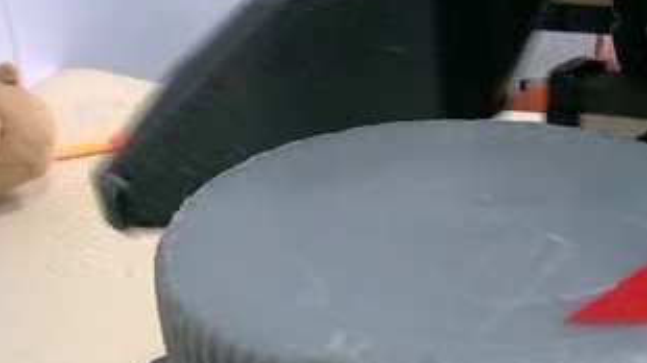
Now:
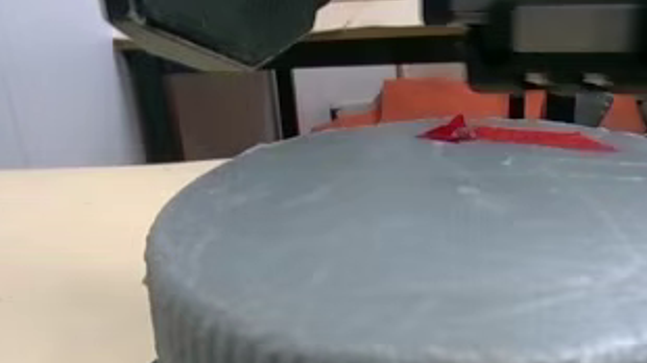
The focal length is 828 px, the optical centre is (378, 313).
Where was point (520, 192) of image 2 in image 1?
moved
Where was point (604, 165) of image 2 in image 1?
moved
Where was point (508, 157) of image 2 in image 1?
moved
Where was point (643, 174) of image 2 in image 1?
moved
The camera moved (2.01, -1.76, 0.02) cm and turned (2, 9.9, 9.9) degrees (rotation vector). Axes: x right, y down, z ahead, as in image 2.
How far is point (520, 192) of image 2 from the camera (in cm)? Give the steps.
Same point in image 1: it moved, so can't triangulate
Depth ≈ 6.6 cm
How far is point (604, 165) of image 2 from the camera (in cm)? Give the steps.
Same point in image 1: it moved, so can't triangulate
Depth ≈ 7.0 cm
